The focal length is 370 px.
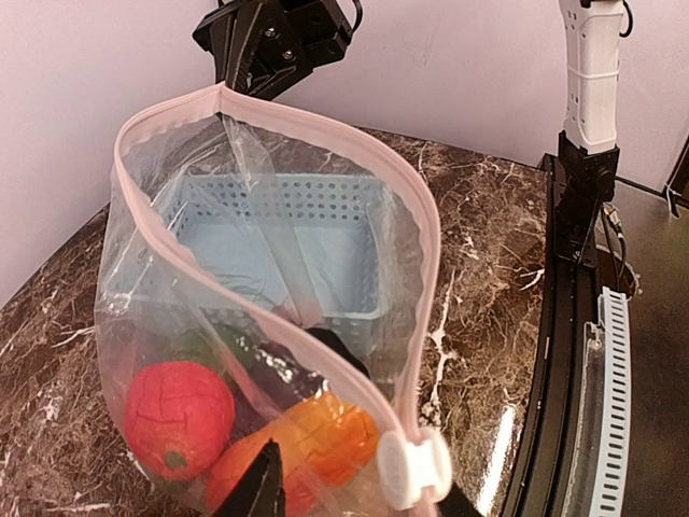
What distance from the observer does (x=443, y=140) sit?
2.390ft

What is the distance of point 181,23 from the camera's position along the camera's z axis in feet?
2.017

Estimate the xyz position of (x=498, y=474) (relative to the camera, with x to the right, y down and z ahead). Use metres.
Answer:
(0.146, 0.191, 0.269)

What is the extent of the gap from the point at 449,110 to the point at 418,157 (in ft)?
0.508

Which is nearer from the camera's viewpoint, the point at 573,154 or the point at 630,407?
the point at 630,407

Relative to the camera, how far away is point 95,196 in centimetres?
57.7

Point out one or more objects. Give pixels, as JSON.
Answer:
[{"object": "white slider", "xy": [415, 469]}, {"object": "pink zipper", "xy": [323, 124]}]

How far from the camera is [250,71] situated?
221 millimetres

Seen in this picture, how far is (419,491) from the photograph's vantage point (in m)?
0.069

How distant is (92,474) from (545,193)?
28.93 inches

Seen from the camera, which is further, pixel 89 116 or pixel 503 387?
pixel 89 116

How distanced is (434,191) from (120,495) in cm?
57.1

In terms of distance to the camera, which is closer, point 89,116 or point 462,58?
point 89,116

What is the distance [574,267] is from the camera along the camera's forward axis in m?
0.431

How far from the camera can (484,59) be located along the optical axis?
1.893ft

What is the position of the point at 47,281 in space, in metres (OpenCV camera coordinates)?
(-0.447, 0.034, 0.454)

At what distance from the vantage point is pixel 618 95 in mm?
492

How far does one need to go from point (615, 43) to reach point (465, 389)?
40.0 centimetres
